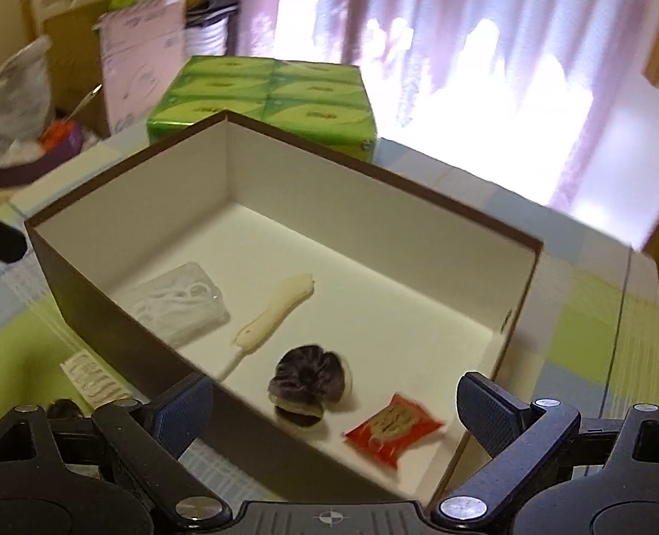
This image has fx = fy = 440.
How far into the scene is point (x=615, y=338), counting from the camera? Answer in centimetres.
Roughly 42.2 centimetres
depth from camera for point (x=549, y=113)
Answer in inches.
Roughly 49.2 inches
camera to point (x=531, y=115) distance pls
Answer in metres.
Roughly 1.286 metres
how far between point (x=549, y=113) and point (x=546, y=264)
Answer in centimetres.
Roughly 99.1 centimetres
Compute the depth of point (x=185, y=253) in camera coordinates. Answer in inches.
Roughly 17.5 inches
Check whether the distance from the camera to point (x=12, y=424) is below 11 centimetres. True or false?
True
